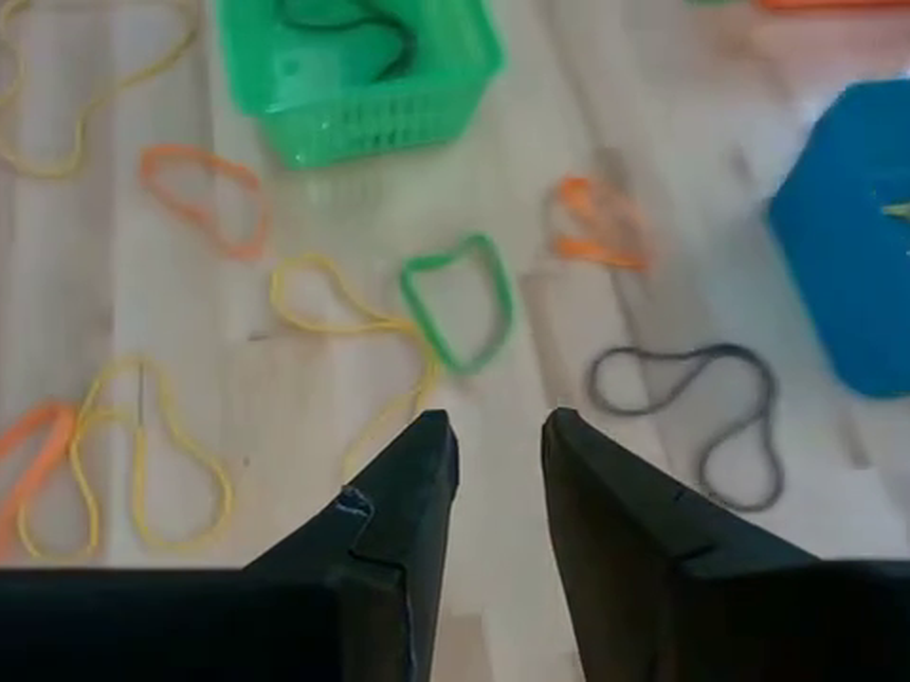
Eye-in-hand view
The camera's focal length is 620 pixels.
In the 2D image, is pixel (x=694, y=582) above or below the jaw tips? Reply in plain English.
In the 2D image, pixel (x=694, y=582) is below the jaw tips.

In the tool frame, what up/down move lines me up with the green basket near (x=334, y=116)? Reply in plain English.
The TCP, moving up or down in the gripper's own frame to center on the green basket near (x=334, y=116), needs to go 5 cm up.

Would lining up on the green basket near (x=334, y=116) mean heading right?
no

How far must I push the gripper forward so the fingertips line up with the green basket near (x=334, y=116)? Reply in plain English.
For the fingertips to be even with the green basket near (x=334, y=116), the arm must advance 18 cm.

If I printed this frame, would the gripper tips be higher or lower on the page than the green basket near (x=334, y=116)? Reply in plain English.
In the frame, the gripper tips appear lower than the green basket near (x=334, y=116).

